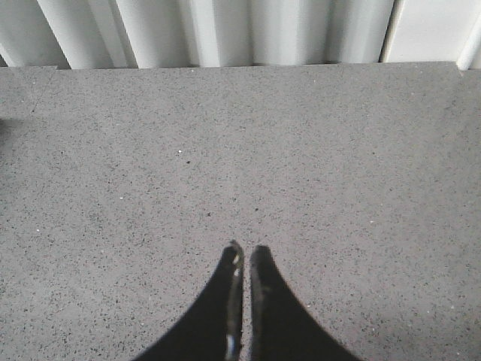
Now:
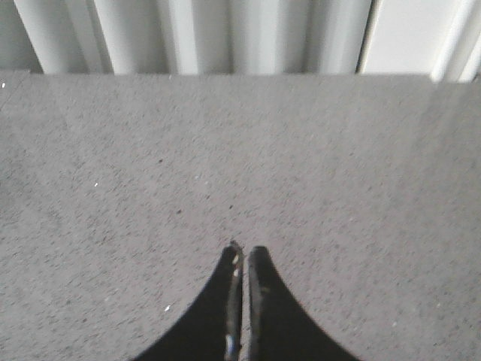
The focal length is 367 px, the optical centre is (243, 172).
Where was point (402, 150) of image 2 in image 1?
[423, 148]
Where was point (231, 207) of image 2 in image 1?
[256, 209]
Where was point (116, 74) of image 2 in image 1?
[140, 68]
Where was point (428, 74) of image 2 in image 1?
[454, 62]
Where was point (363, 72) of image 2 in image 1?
[386, 62]
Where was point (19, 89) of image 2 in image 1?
[50, 86]
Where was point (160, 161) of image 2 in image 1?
[188, 162]
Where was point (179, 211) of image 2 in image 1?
[208, 214]
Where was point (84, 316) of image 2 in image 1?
[132, 314]
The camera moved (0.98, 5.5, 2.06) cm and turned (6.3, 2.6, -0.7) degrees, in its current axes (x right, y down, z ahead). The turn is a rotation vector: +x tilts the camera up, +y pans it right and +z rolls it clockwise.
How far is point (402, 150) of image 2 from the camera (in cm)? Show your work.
Same point in image 1: (423, 148)
Lens distortion: small
Corrected for the turn = (423, 148) rotated by (-6.3, -2.6, 0.7) degrees = (403, 191)
Shift in y = 191 - 150 = 41 px
Pixels from centre = 191 - 172 = 19 px
Depth = (focal length * move down - pixels from centre * move ahead) / shift = (367 * 5.5 - 19 * 2.06) / 41 = (2018.5 - 39.14) / 41 = 1979.36 / 41 = 48.3 cm
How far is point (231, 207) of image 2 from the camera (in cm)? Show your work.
Same point in image 1: (256, 209)
Lens distortion: small
Corrected for the turn = (256, 209) rotated by (-6.3, -2.6, 0.7) degrees = (239, 250)
Shift in y = 250 - 207 = 43 px
Pixels from centre = 250 - 172 = 78 px
Depth = (focal length * move down - pixels from centre * move ahead) / shift = (367 * 5.5 - 78 * 2.06) / 43 = (2018.5 - 160.68) / 43 = 1857.82 / 43 = 43.2 cm
